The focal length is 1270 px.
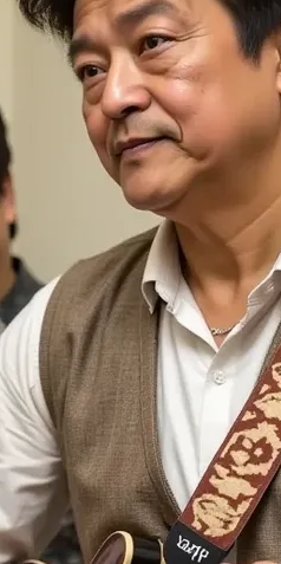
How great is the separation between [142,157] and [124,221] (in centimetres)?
141

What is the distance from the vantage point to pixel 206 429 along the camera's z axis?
54.8 inches

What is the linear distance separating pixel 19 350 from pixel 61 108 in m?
1.43

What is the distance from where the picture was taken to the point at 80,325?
5.13 ft

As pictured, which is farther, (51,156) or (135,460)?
(51,156)

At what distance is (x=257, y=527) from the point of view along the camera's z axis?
1312mm

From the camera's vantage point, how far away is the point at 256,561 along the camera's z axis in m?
1.31

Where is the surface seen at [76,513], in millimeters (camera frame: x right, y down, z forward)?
(-78, 280, 1532)

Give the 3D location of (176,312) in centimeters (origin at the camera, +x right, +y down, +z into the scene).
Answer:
(4, 4, 149)

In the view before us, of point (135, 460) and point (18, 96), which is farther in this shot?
point (18, 96)

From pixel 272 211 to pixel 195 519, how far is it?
38 cm

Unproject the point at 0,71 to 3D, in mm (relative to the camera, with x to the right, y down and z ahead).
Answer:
(-334, -502, 3075)

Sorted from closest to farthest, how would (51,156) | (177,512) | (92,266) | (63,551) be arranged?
(177,512) < (92,266) < (63,551) < (51,156)

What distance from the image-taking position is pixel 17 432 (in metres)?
1.62

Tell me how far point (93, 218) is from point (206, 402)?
4.99ft

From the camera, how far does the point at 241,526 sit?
4.23ft

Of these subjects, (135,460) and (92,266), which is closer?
(135,460)

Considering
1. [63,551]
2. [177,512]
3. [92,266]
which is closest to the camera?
[177,512]

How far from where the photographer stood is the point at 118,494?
142 centimetres

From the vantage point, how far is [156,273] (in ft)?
4.99

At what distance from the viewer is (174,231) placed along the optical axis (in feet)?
5.19

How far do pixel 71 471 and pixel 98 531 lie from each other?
0.28 feet

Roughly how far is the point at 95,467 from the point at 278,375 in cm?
25
